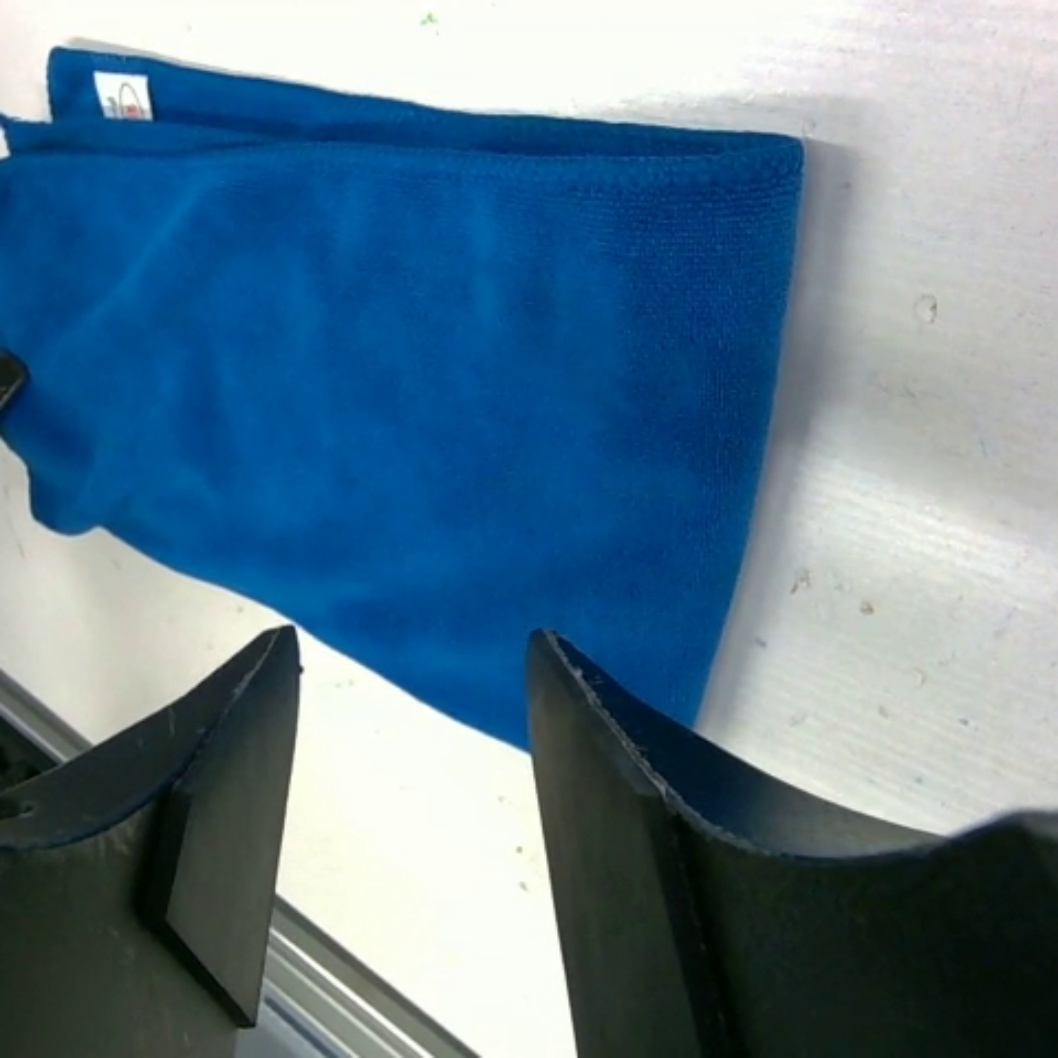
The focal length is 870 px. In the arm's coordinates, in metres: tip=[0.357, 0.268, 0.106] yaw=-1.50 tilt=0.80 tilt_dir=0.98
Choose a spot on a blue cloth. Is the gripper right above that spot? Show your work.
Blue cloth: at (408, 373)
Where the gripper would land: (624, 511)
Error right in the image ≈ -0.065 m
Error up in the image ≈ 0.024 m
Image right, in the arm's axes = (cos(yaw), sin(yaw)) = (cos(-1.50), sin(-1.50)) = (0.071, -0.997)
Image up, in the arm's axes = (-sin(yaw), cos(yaw)) = (0.997, 0.071)
Move = error right × image right + error up × image up = -0.065 × (0.071, -0.997) + 0.024 × (0.997, 0.071) = (0.019, 0.067) m
Target = tip + move = (0.357, 0.268) + (0.019, 0.067) = (0.376, 0.335) m
Length of the move = √(0.019² + 0.067²) = 0.070 m
Lined up (within 0.02 m)? 0.070 ≥ 0.02, so no
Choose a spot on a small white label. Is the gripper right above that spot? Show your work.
Small white label: at (124, 93)
Where the gripper would land: (624, 511)
Error right in the image ≈ -0.185 m
Error up in the image ≈ 0.095 m
Image right, in the arm's axes = (cos(yaw), sin(yaw)) = (cos(-1.50), sin(-1.50)) = (0.071, -0.997)
Image up, in the arm's axes = (-sin(yaw), cos(yaw)) = (0.997, 0.071)
Move = error right × image right + error up × image up = -0.185 × (0.071, -0.997) + 0.095 × (0.997, 0.071) = (0.082, 0.191) m
Target = tip + move = (0.357, 0.268) + (0.082, 0.191) = (0.439, 0.459) m
Length of the move = √(0.082² + 0.191²) = 0.208 m
Lined up (within 0.02 m)? 0.208 ≥ 0.02, so no
